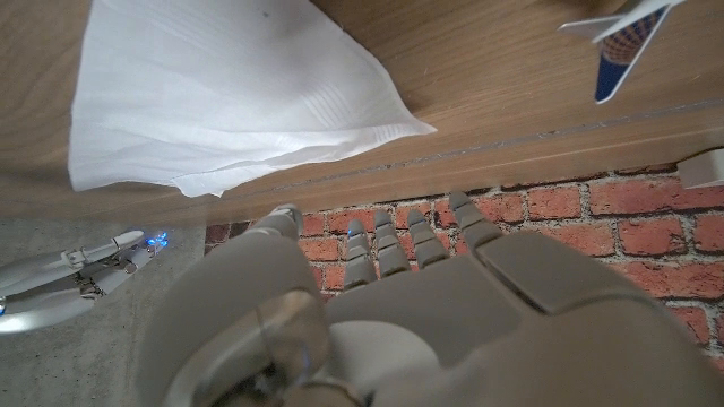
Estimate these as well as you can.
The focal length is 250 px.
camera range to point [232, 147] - 10.8 inches
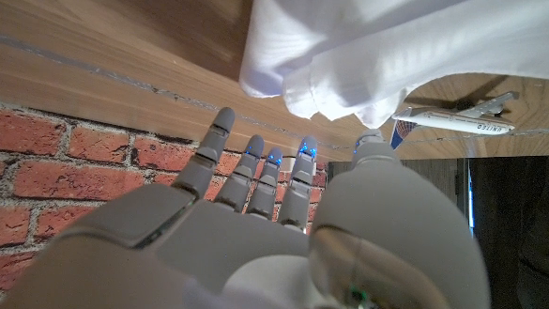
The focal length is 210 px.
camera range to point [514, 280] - 44.1 inches
